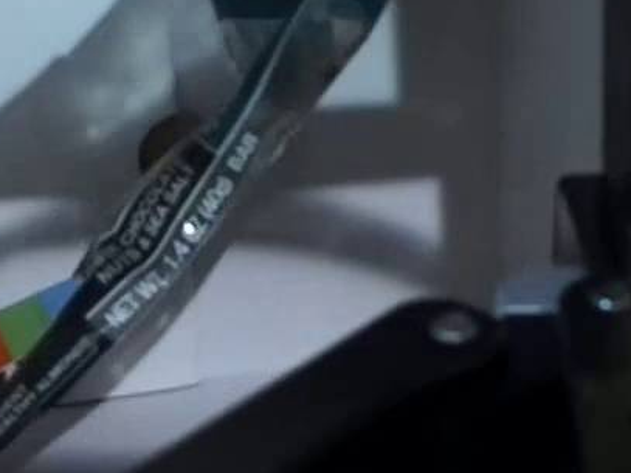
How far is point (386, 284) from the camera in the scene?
278mm

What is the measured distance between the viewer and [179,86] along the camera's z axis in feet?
0.84

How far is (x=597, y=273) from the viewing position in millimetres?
133

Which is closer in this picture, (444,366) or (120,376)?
(444,366)

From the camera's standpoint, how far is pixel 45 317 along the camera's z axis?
225mm

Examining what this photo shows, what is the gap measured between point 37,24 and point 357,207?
0.08m

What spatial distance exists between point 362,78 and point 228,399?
0.08 metres

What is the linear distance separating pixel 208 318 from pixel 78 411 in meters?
0.04

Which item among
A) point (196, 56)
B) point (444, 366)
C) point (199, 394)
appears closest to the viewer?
point (444, 366)

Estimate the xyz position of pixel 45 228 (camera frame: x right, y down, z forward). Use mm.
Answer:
(-60, -2, 263)

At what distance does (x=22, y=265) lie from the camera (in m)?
0.27

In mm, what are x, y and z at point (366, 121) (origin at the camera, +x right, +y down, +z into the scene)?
(12, -27, 263)

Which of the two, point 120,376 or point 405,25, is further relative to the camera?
point 120,376

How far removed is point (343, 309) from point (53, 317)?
0.08 m

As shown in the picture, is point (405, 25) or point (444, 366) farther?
point (405, 25)

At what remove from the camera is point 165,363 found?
277 millimetres

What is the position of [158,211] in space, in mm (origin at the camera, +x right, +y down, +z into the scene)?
(-29, -5, 215)

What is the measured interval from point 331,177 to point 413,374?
0.16 meters

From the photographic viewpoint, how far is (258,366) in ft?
0.92

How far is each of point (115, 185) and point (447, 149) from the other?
76 millimetres

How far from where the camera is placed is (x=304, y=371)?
11.6 centimetres

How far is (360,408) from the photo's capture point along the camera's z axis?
10.8 centimetres

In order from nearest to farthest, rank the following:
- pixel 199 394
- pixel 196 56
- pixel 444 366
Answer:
1. pixel 444 366
2. pixel 196 56
3. pixel 199 394
